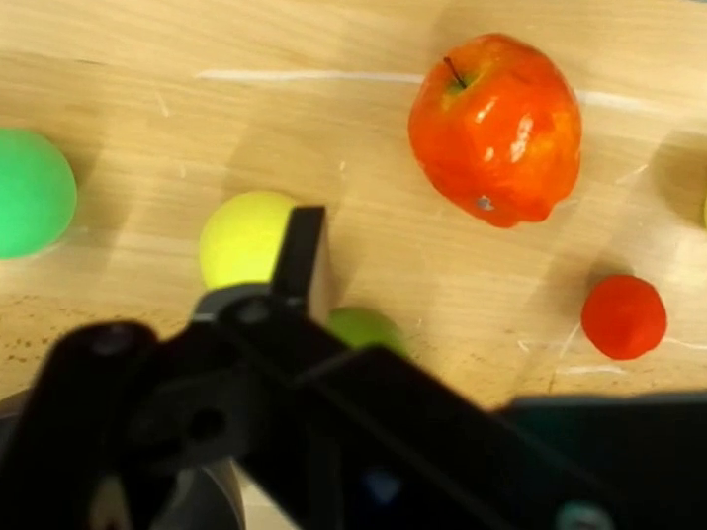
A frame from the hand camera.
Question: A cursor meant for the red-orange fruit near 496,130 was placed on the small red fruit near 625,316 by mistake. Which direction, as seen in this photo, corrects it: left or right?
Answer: left

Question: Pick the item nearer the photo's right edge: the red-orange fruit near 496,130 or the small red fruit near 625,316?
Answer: the small red fruit

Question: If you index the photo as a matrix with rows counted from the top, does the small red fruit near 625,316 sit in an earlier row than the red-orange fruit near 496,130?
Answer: no

